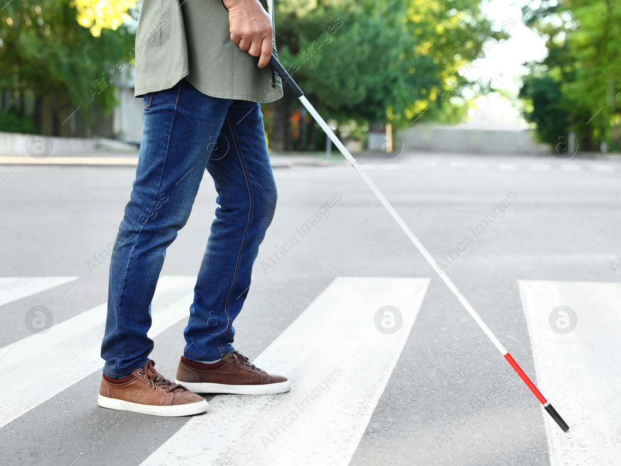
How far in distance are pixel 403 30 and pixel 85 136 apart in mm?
15572

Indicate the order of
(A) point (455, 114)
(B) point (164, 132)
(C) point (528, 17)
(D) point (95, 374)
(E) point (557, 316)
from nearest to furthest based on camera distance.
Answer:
1. (B) point (164, 132)
2. (D) point (95, 374)
3. (E) point (557, 316)
4. (C) point (528, 17)
5. (A) point (455, 114)

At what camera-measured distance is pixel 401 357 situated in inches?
129

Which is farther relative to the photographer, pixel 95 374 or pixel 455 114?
pixel 455 114

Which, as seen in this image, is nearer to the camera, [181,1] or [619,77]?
[181,1]

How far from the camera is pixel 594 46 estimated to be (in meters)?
37.2

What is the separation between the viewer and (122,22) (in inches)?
930

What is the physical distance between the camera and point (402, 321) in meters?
3.94

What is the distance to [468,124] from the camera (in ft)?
176

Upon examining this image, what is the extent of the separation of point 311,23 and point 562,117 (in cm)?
2233

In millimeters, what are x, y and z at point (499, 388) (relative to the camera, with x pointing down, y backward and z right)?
(603, -2894, 734)

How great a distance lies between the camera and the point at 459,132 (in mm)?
51911

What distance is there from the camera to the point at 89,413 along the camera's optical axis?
255 centimetres

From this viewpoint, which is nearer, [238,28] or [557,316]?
[238,28]

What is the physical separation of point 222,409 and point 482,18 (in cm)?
4592

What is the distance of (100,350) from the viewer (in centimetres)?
317

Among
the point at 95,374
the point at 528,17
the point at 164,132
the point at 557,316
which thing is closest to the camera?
the point at 164,132

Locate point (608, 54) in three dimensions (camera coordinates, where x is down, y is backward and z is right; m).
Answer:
(-8.74, -36.46, 14.57)

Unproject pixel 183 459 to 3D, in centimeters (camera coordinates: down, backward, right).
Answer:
(66, -217, -37)

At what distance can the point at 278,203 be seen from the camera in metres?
10.1

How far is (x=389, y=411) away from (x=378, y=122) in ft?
101

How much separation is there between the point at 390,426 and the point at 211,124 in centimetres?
118

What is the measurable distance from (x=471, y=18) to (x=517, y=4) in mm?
2974
